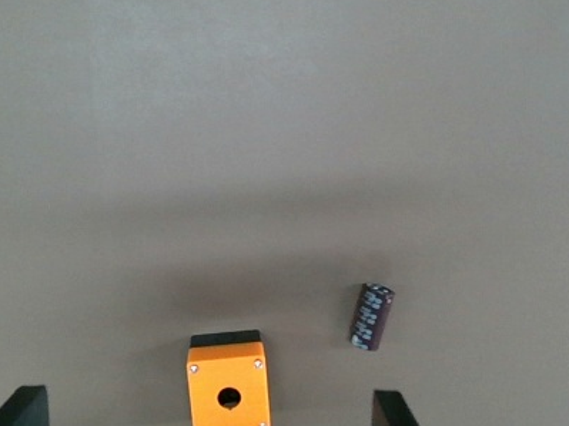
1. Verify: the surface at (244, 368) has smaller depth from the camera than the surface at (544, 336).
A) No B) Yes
B) Yes
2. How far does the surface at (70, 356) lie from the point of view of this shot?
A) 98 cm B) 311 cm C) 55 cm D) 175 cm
C) 55 cm
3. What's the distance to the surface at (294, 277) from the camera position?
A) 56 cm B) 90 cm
A) 56 cm
